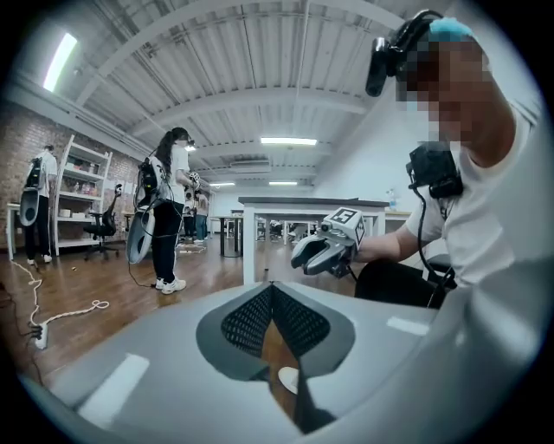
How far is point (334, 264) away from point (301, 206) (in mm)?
291

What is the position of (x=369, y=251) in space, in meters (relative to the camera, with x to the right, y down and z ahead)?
(0.246, 0.080, 0.290)

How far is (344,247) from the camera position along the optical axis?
0.264 metres

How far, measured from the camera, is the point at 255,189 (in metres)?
4.141

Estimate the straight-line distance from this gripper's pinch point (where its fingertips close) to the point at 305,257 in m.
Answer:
0.188

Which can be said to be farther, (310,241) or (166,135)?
(166,135)

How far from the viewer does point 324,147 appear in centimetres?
276.1

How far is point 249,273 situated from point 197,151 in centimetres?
363.6

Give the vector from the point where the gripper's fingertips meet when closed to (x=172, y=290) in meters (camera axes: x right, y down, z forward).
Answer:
(-0.841, 0.529, 0.728)

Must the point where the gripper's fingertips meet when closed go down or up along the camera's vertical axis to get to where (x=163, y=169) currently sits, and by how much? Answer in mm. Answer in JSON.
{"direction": "up", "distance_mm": 417}

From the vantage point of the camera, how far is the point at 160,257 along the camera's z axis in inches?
31.34

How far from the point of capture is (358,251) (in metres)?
0.292

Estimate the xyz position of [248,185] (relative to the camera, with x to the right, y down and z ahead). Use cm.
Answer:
(-85.2, -114.4, 414.2)

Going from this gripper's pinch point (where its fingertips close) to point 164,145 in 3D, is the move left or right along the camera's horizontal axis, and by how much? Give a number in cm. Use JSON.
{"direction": "left", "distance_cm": 83.2}

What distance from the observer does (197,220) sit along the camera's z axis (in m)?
3.214

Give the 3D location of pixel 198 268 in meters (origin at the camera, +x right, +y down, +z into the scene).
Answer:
(-0.930, 0.596, 1.431)

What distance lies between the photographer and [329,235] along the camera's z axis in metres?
0.305

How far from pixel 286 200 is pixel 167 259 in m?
1.013

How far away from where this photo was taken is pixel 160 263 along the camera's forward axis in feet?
2.616

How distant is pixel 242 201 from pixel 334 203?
37.9 centimetres

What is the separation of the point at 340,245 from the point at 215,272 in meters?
1.465

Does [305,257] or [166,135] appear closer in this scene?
[305,257]

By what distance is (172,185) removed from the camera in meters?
0.806

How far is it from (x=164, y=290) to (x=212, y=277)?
1.657 ft

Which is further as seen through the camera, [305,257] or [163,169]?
[163,169]
